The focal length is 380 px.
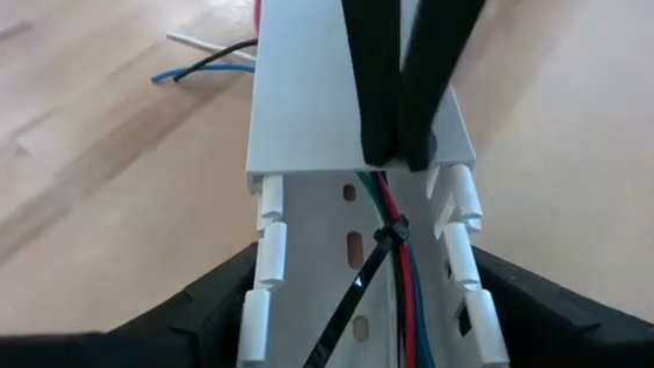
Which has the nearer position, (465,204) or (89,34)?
(465,204)

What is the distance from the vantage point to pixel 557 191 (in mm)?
121

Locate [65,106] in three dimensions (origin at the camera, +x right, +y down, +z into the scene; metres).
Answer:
(-0.119, -0.035, 0.172)

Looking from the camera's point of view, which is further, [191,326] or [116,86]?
[116,86]

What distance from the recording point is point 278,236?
8.0cm

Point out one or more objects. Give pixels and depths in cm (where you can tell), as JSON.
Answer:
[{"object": "cables", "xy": [402, 268]}, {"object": "thin black zip tie", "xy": [355, 288]}, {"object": "white slotted channel", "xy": [312, 253], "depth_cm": 11.8}]

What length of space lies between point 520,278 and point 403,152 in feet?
0.121

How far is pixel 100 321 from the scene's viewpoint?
0.112 metres

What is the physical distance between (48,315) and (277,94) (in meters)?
0.099

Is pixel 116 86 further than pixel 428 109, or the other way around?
pixel 116 86

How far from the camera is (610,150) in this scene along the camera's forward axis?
127 mm

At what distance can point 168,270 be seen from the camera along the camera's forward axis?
0.120 metres

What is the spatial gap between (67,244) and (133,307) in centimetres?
3.8

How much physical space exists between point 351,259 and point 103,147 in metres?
0.112

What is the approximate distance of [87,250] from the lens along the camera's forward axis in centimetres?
12.8

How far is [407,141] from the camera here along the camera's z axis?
8.5cm

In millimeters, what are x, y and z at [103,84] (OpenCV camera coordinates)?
(-105, -46, 178)

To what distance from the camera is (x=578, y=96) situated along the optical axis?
0.142 m
